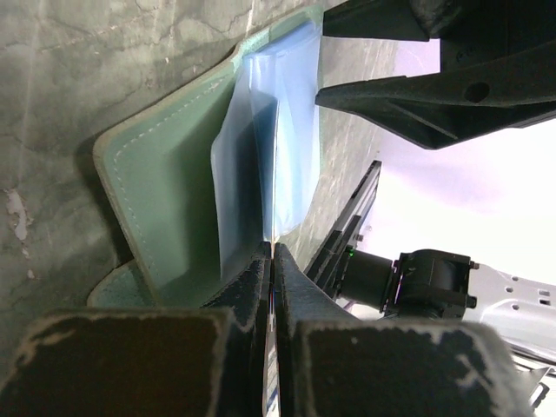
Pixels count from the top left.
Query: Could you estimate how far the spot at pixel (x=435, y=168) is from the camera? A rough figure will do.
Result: The spot at pixel (x=435, y=168) is at a depth of 24 inches.
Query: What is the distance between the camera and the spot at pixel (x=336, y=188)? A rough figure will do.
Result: The depth of the spot at pixel (x=336, y=188) is 14 inches.
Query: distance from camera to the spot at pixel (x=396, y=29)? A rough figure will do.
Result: The photo places the spot at pixel (x=396, y=29) at a depth of 7 inches.
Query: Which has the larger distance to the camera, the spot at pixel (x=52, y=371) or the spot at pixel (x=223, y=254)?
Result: Of the pair the spot at pixel (x=52, y=371) and the spot at pixel (x=223, y=254), the one farther out is the spot at pixel (x=223, y=254).
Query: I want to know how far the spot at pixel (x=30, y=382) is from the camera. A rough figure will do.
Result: In camera coordinates, the spot at pixel (x=30, y=382) has a depth of 1 inch.
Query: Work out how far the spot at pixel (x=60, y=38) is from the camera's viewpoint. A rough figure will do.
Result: In this image, the depth of the spot at pixel (x=60, y=38) is roughly 3 inches.
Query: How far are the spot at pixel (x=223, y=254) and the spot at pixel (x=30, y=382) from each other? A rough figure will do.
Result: The vector from the spot at pixel (x=223, y=254) to the spot at pixel (x=30, y=382) has a length of 4 inches.
